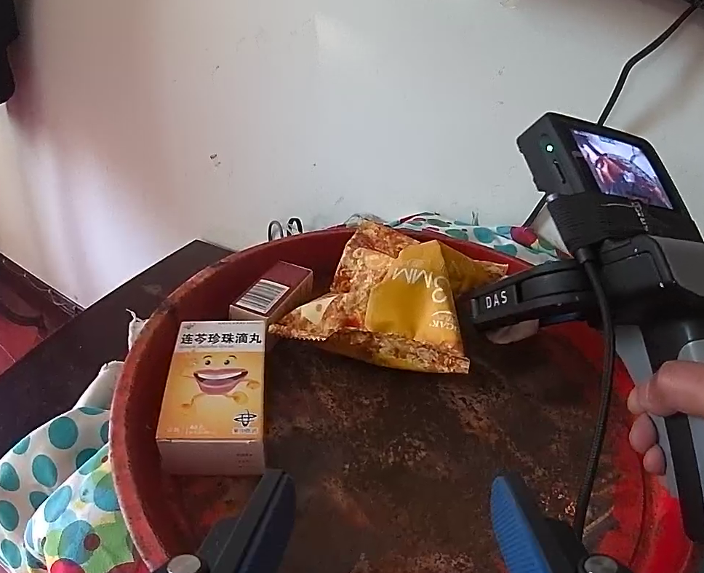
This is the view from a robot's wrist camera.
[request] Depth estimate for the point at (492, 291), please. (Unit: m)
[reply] 0.215 m.
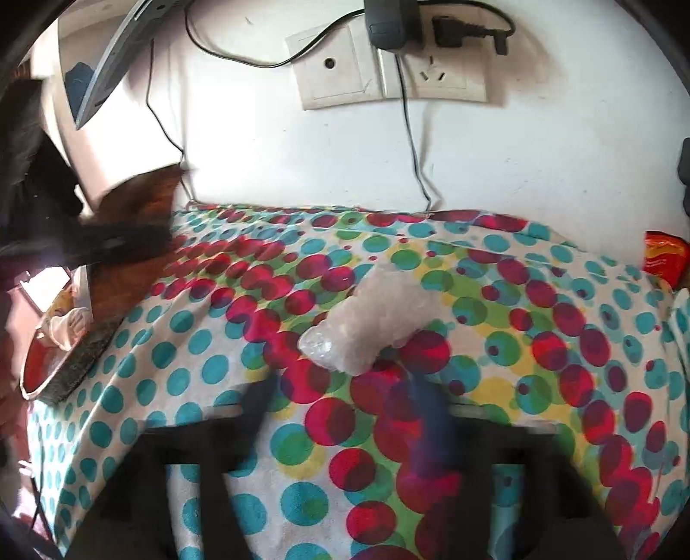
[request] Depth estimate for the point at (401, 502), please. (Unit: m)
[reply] 0.092 m.
